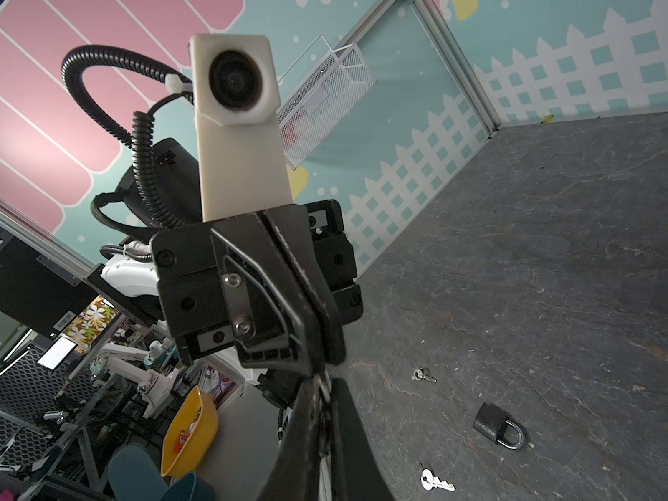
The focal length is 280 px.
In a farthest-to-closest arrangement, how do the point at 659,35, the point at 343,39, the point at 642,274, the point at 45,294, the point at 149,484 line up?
the point at 149,484, the point at 45,294, the point at 343,39, the point at 659,35, the point at 642,274

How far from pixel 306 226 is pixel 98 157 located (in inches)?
30.12

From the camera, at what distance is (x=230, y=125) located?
0.407 feet

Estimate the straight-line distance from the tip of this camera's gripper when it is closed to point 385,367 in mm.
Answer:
460

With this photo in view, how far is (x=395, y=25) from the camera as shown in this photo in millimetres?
687

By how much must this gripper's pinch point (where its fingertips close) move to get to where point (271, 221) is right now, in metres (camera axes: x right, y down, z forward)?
(-0.024, -0.059, 0.027)

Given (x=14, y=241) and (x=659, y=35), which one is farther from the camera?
(x=14, y=241)

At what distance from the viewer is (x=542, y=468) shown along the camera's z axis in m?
0.30

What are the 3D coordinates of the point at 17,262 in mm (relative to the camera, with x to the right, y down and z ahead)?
(-813, 29, 698)

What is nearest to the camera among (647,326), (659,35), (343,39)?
(647,326)

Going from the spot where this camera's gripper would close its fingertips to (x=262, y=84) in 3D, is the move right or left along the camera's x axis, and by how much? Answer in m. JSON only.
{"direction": "left", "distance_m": 0.028}

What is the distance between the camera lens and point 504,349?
0.40 metres

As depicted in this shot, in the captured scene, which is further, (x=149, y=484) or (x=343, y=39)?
(x=149, y=484)

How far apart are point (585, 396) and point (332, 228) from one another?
33.7 cm

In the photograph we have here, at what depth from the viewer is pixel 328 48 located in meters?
0.66

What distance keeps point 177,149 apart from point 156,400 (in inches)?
53.43

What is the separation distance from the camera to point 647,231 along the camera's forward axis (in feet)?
1.18

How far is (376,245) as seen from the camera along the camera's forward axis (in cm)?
85.4

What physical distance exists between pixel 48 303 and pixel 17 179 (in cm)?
32.3

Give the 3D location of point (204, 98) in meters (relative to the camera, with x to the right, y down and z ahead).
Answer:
(-0.054, -0.059, 0.112)

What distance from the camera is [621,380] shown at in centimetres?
29.7

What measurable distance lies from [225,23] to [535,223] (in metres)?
0.74

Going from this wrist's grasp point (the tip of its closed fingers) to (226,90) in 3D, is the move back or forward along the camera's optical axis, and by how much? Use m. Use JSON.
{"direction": "forward", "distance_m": 0.020}

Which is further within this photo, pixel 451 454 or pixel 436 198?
pixel 436 198

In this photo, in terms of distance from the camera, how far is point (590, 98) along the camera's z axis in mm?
557

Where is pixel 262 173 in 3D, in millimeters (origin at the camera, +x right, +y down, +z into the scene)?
(-35, -36, 136)

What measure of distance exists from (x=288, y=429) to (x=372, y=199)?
0.77 m
